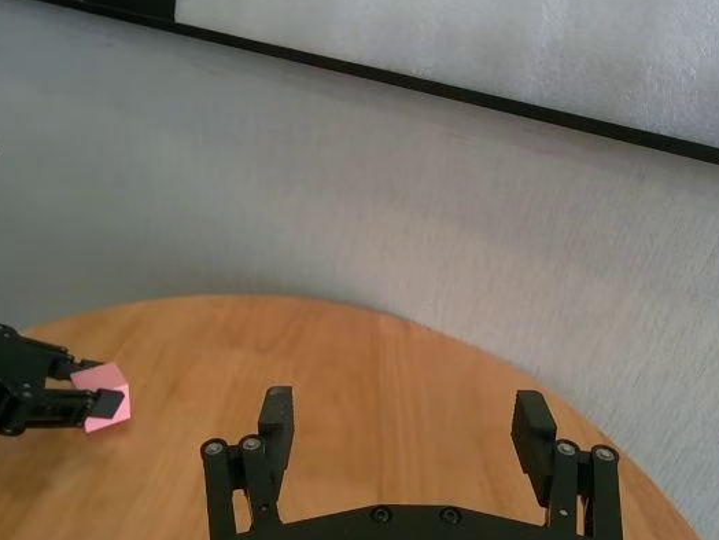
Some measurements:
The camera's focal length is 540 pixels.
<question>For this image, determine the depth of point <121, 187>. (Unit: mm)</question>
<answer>Roughly 761mm.</answer>
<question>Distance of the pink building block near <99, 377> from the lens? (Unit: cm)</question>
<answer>Roughly 38.1cm.</answer>
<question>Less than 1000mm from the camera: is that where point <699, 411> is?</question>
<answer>Yep.</answer>
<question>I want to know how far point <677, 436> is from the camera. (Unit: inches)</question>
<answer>Somewhere near 19.1in.</answer>
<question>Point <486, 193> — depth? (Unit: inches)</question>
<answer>Roughly 19.9in.</answer>
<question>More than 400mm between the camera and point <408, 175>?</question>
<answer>Yep.</answer>
